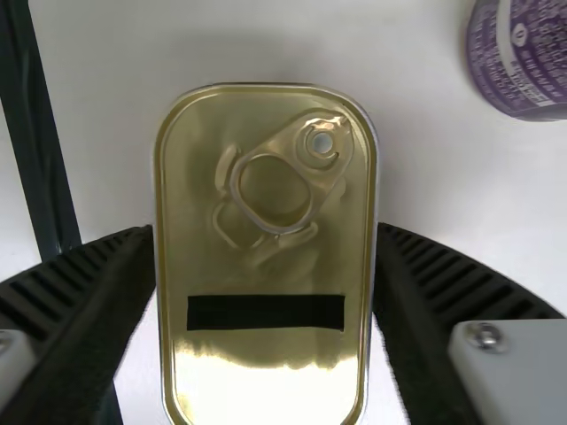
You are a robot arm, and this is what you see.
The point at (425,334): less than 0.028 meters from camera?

nope

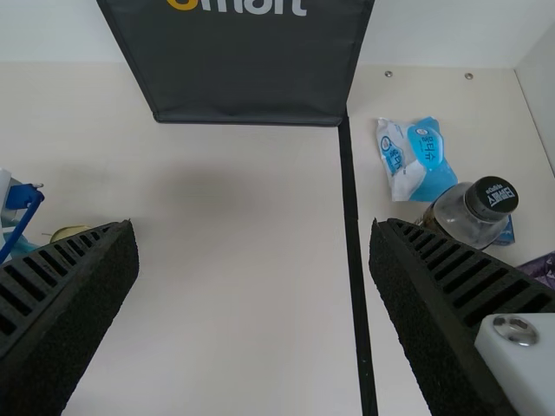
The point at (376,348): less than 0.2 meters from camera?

nope

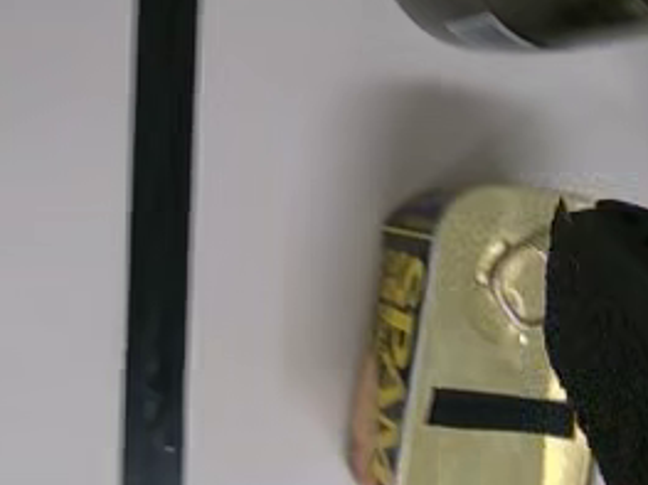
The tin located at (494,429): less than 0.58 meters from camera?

yep

